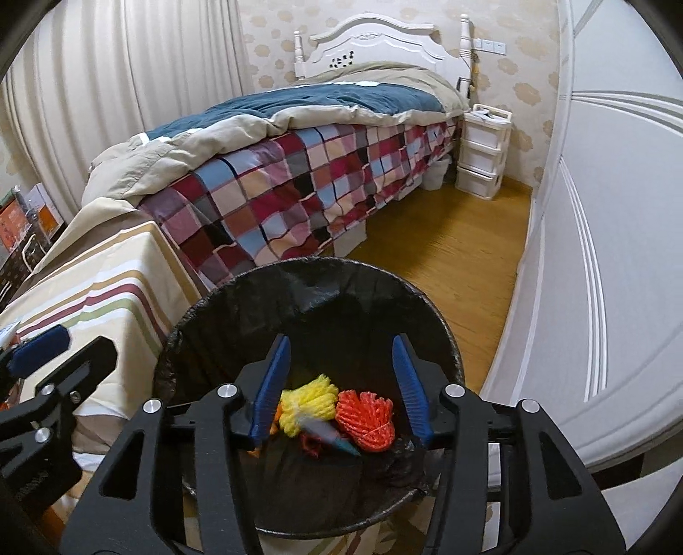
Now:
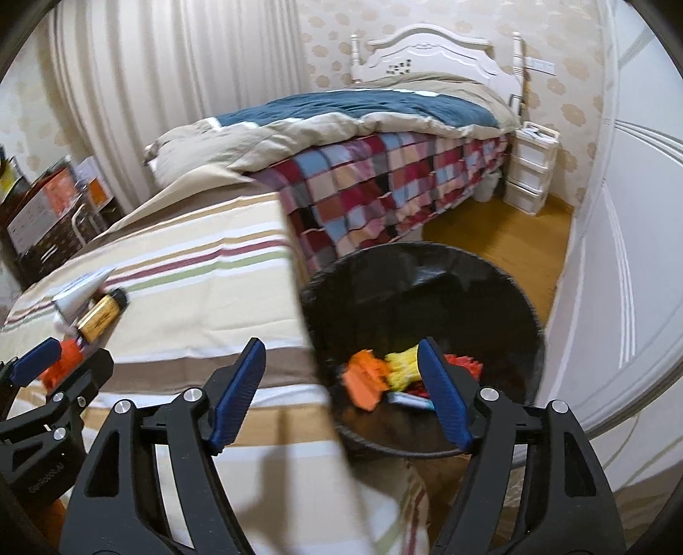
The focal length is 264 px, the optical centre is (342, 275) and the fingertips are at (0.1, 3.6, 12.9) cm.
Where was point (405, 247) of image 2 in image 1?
[292, 266]
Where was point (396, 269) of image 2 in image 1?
[283, 293]
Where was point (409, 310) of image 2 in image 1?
[308, 337]
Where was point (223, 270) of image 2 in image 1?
[83, 322]
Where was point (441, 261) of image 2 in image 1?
[336, 278]
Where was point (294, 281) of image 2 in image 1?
[135, 332]
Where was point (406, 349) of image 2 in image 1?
[300, 387]
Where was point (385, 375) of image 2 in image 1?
[277, 416]
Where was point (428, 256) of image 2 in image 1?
[322, 274]
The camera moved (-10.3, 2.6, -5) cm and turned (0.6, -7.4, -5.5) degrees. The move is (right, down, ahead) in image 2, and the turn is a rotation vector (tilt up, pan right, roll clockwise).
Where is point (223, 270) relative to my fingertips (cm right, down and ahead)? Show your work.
In image 1: (83, 322)
Lens distortion: too large to triangulate
Depth by eye ≈ 22.2 cm
Right of the camera ≈ -10.8 cm
Down from the camera ≈ -0.5 cm
Offset = (right, down, depth) − fingertips = (-10.8, -0.5, 22.2) − (0.1, 3.6, 12.9) = (-10.9, -4.1, 9.3) cm
Between the fingers? no
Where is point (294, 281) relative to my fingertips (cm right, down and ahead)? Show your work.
In image 1: (135, 332)
Lens distortion: too large to triangulate
Depth by eye ≈ 21.0 cm
Right of the camera = (x − centre x) × depth / focal length = (294 − 342) × 21.0 / 264 = -3.8 cm
Down from the camera = (y − centre y) × depth / focal length = (281 − 275) × 21.0 / 264 = 0.5 cm
Offset = (right, down, depth) − fingertips = (-3.8, 0.5, 21.0) − (0.1, 3.6, 12.9) = (-3.9, -3.1, 8.1) cm
Between the fingers? no
